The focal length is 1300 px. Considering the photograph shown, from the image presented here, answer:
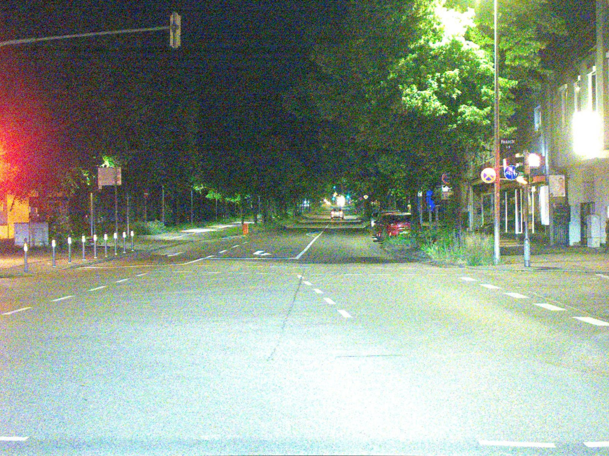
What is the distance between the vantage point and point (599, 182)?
51258 mm

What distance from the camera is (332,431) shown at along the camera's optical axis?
896cm

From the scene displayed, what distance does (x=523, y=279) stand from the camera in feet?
97.0

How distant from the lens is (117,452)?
816 cm

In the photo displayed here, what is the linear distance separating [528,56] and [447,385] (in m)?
29.8

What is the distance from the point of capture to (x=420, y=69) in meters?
39.1

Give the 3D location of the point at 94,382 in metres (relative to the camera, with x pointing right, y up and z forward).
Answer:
(-1.83, -1.35, 11.41)

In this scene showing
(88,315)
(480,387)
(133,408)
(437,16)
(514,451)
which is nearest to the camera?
(514,451)

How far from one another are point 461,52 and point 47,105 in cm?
2572

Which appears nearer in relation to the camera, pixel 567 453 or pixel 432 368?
pixel 567 453

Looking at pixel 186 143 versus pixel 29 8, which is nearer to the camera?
pixel 29 8

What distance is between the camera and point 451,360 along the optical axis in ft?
44.3

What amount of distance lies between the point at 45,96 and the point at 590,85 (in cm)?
2505

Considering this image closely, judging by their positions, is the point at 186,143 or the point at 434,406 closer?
the point at 434,406

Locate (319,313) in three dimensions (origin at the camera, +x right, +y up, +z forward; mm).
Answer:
(226, -1290, 19861)

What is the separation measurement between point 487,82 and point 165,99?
29177 millimetres

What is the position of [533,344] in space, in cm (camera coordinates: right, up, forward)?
(265, -134, 1511)

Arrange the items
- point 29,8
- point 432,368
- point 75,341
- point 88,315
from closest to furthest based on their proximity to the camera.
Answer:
1. point 432,368
2. point 75,341
3. point 88,315
4. point 29,8

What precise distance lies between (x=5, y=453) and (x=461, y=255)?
31.8 m

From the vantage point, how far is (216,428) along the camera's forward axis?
29.8 ft

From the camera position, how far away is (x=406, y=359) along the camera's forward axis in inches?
526

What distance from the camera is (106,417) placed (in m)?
9.49

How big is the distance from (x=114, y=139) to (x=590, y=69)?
2338cm
